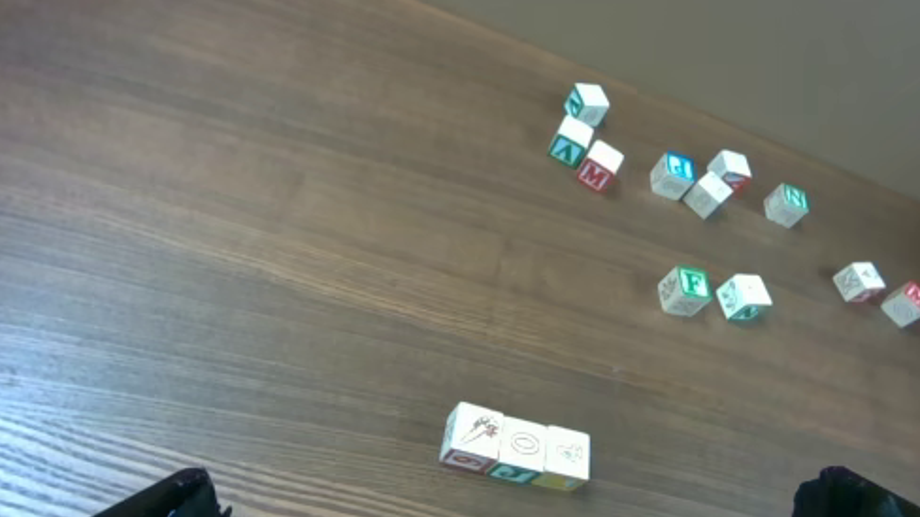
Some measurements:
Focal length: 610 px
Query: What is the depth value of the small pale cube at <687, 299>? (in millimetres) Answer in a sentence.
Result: The small pale cube at <687, 299> has a depth from the camera of 500 mm.
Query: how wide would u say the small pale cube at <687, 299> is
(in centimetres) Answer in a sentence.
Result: The small pale cube at <687, 299> is approximately 4.1 cm in width.
